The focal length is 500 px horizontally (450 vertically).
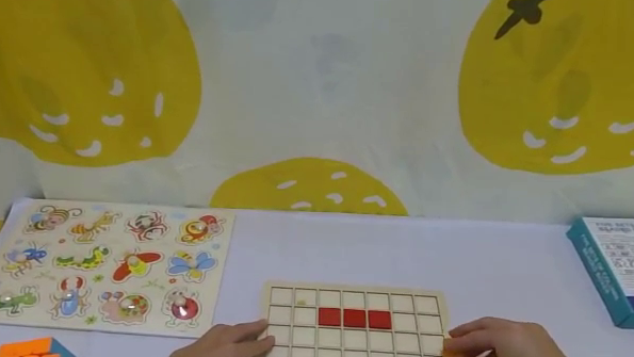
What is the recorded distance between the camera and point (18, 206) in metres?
0.690

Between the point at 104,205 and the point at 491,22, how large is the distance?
552 mm

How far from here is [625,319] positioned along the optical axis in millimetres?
587

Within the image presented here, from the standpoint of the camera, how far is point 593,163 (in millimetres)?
653

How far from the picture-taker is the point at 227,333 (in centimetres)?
50.4

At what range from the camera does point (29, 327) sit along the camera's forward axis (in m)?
0.538

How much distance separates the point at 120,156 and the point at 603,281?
63.2 cm

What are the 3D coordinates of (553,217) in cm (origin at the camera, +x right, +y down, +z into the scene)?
(32.4, 6.1, 71.5)

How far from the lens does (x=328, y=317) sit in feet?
1.884

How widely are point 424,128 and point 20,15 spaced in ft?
1.507

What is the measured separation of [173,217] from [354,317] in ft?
0.975

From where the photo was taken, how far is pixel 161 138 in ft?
2.055

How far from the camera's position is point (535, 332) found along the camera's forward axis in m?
0.451

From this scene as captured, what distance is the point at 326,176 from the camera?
0.665 meters

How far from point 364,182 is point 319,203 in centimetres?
7.4

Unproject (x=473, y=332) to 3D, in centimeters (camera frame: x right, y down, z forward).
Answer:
(15.0, 16.4, 47.8)

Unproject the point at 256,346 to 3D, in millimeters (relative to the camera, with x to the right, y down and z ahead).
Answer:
(-63, 196, 505)
